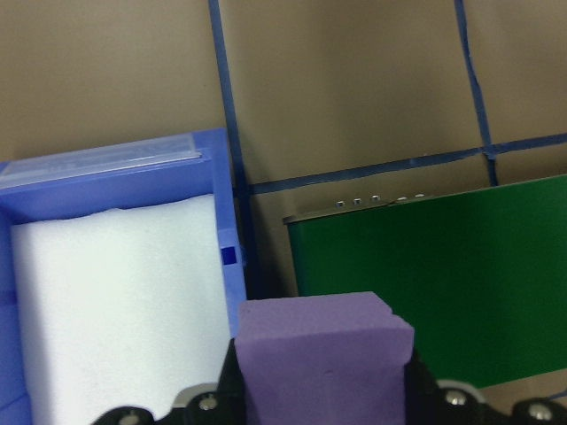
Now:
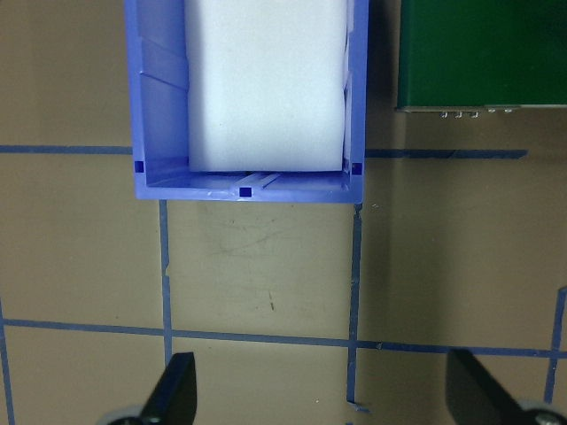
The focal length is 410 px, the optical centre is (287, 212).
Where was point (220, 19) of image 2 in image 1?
[72, 336]
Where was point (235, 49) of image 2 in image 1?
[97, 369]
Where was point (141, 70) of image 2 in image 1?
out of view
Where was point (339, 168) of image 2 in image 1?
out of view
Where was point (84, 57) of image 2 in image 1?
out of view
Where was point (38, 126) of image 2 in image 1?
out of view
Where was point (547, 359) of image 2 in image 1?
out of view
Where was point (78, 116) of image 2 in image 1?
out of view
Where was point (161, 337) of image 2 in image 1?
out of view
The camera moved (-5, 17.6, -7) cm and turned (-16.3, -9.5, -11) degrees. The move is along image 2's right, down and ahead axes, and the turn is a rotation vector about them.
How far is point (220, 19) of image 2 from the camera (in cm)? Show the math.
In image 1: (72, 336)
Lens distortion: small
Without the rotation = (72, 336) rotated by (16.3, 9.5, 11) degrees = (150, 180)
Parallax in y = 180 − 19 = 161 px
Pixels from centre = 180 − 212 = -32 px
Depth = (focal length × move down − pixels from centre × move ahead) ÷ parallax = (410 × 17.6 − (-32) × (-7)) ÷ 161 = (7216 − 224) ÷ 161 = 6992 ÷ 161 = 43.4 cm
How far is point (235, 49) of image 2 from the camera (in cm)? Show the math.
In image 1: (97, 369)
Lens distortion: small
Without the rotation = (97, 369) rotated by (16.3, 9.5, 11) degrees = (169, 212)
Parallax in y = 212 − 49 = 163 px
Pixels from centre = 212 − 212 = 0 px
Depth = (focal length × move down − pixels from centre × move ahead) ÷ parallax = (410 × 17.6 − 0 × (-7)) ÷ 163 = (7216 − 0) ÷ 163 = 7216 ÷ 163 = 44.3 cm
